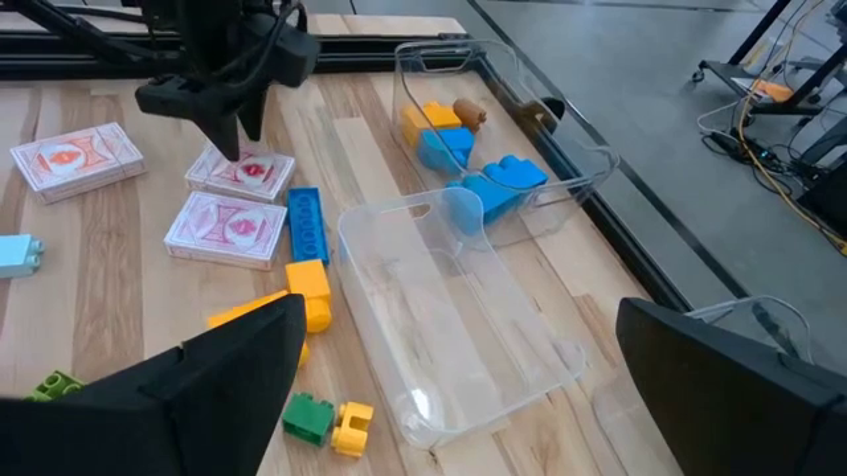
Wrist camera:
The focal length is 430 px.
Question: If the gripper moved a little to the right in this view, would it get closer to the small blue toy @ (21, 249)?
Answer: no

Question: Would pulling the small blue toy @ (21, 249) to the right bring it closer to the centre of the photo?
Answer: yes

